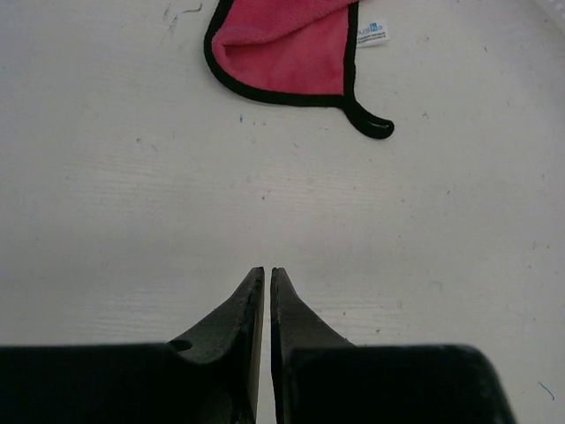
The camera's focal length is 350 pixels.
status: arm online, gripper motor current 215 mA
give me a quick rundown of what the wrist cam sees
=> A pinkish-red cloth with black edging and a hanging loop lies at the top of a pale, scuffed surface, with a small white tag sticking out beside it. The dark gripper fingers are at the bottom of the frame, and the surface between them and the cloth is clear apart from small marks. Something pale is just visible in the top right corner.
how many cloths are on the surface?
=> There is one cloth in view.
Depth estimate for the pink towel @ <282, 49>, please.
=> Roughly 26.8 centimeters.
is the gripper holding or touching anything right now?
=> No, there's nothing between the fingers and they don't appear to be touching anything.
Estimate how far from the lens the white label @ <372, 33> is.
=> The white label @ <372, 33> sits about 28.6 centimeters away.
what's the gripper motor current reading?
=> The gripper motor current is 215 mA.
